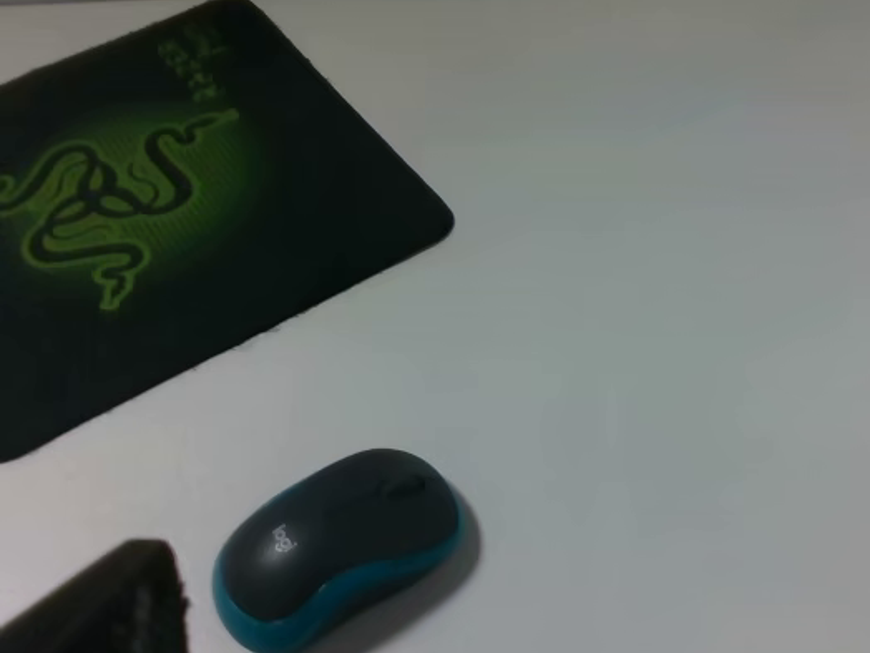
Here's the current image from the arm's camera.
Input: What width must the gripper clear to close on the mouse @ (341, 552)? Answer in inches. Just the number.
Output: 2.2
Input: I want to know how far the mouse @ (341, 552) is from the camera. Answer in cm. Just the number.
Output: 37.0
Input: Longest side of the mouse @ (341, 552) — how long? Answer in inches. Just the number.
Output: 3.8
